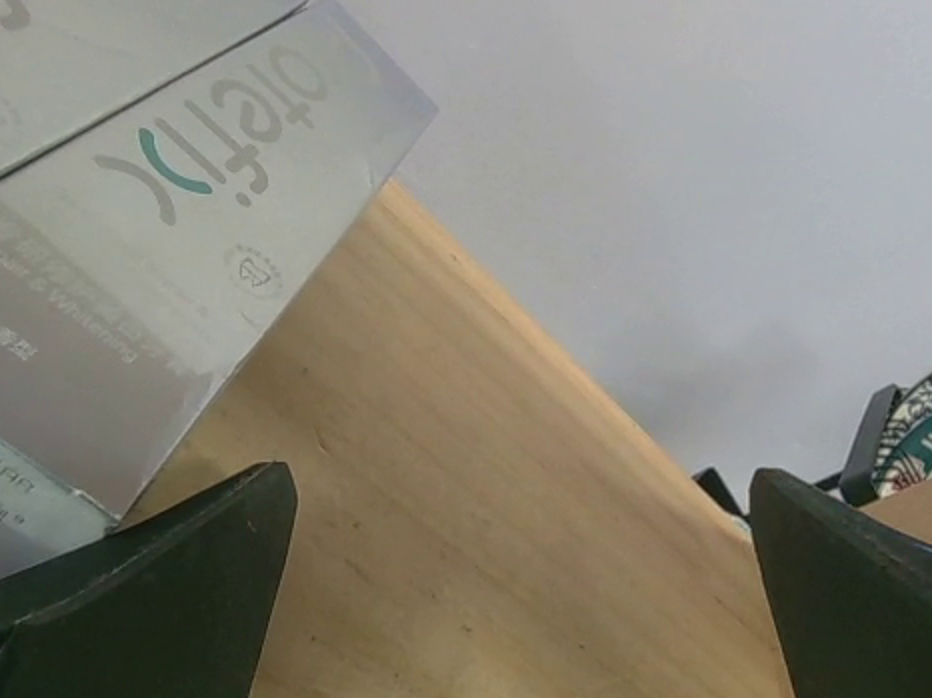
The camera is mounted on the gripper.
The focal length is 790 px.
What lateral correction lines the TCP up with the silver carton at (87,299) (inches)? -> left: 2.5in
